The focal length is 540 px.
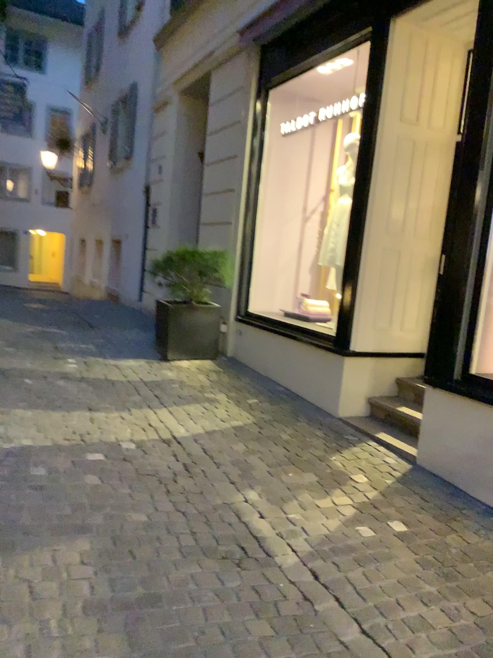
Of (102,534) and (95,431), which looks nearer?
(102,534)

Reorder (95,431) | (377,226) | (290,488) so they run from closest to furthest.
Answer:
(290,488) → (95,431) → (377,226)

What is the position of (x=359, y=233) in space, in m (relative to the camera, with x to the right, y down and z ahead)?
(0.91, -0.70, 4.33)

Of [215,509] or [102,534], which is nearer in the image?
[102,534]

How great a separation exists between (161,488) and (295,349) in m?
2.29

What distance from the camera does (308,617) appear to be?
6.81ft

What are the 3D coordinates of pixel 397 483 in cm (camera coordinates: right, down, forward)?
(92, 97, 328)

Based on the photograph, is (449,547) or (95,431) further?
(95,431)

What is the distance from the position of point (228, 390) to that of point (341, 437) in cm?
133

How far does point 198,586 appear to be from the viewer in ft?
6.99

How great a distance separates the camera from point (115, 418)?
3.85 m

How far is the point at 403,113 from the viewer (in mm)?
4363

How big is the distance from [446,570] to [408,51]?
3.74 metres

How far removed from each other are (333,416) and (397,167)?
2.09 m

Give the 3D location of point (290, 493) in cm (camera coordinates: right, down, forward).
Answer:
(25, 96, 306)

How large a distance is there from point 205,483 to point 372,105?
3104 millimetres

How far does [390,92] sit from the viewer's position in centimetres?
428

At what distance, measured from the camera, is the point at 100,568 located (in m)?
2.12

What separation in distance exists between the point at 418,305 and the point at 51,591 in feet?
12.3

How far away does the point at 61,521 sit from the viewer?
2.39 m

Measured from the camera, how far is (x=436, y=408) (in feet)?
11.3

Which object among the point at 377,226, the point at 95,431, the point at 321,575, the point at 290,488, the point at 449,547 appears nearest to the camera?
the point at 321,575

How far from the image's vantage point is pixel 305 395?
471cm
